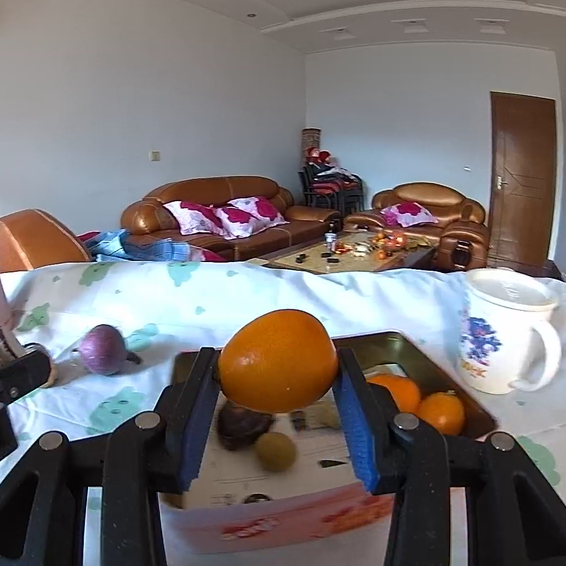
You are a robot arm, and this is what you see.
| width (the orange fruit near (x=280, y=362)) (millimeters) | 38 |
| shallower of the orange fruit near (x=280, y=362) and the white mug near (x=507, y=316) | orange fruit |
